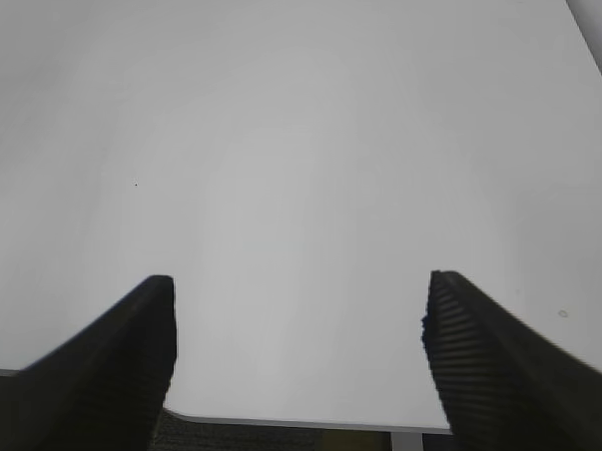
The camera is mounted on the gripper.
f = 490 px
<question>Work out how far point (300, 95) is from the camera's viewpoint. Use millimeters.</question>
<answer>501 mm</answer>
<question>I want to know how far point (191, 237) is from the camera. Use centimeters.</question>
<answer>40.3 cm</answer>
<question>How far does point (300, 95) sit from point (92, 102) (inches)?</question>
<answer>8.2 in</answer>
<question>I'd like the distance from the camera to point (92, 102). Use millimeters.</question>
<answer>491 mm</answer>
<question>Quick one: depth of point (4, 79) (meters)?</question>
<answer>0.507 m</answer>
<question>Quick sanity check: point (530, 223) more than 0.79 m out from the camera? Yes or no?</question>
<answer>no</answer>
